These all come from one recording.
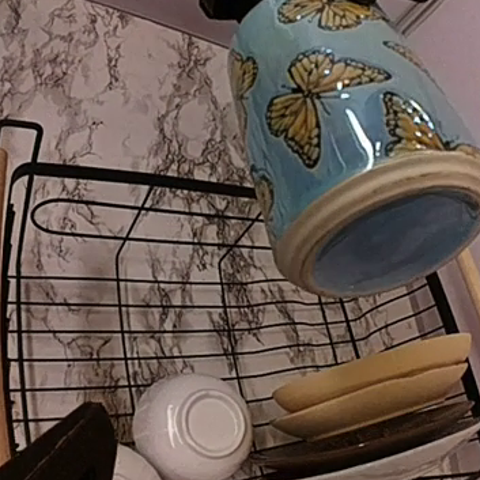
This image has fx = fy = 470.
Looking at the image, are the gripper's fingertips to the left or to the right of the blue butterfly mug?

left

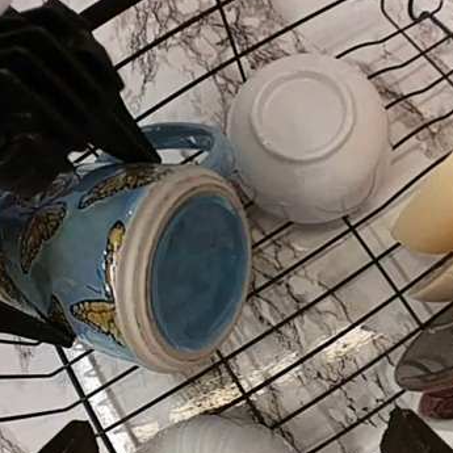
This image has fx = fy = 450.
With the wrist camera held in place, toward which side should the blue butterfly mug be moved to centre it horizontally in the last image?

right

